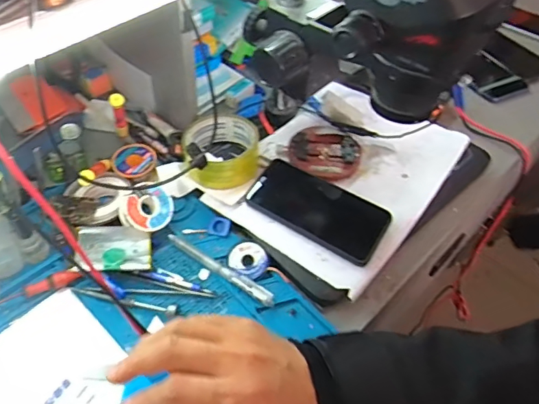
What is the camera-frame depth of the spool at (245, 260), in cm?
50.8
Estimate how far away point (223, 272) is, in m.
0.50
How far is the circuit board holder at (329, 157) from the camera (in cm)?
59.1
